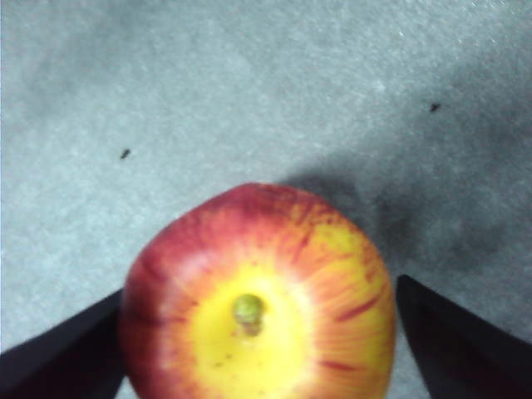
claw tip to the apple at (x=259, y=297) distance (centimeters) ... 4.2
